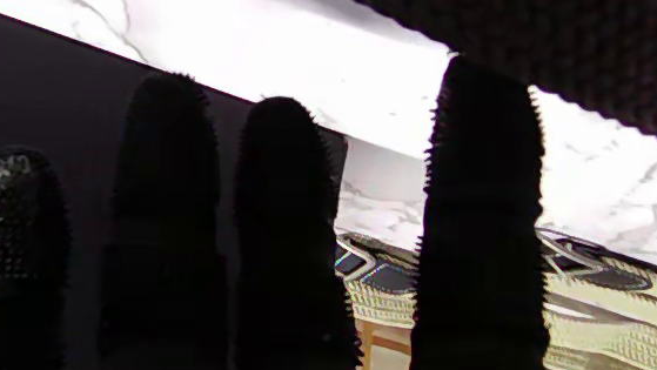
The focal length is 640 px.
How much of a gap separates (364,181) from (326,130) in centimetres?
5.6

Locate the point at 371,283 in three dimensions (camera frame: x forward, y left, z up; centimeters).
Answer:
(40.5, -2.6, -5.9)

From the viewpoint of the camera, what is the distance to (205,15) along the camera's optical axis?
0.17 metres

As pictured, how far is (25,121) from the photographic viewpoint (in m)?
0.18

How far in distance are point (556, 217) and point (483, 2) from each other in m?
0.19

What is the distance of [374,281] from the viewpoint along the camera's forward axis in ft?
1.31

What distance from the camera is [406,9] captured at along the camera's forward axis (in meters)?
0.11

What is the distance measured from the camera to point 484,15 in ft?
0.36

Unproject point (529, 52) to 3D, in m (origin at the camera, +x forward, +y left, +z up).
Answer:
(0.115, -0.036, 0.024)

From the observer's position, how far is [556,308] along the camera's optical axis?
42.7 centimetres

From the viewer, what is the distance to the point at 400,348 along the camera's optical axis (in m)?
0.78

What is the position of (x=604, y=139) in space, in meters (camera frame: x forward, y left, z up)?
(0.200, -0.084, 0.014)

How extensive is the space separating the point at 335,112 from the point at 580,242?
153 millimetres

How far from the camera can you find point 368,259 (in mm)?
378

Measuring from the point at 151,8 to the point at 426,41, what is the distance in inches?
2.99

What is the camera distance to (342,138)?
0.23 m

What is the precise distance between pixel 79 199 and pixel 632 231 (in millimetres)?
224
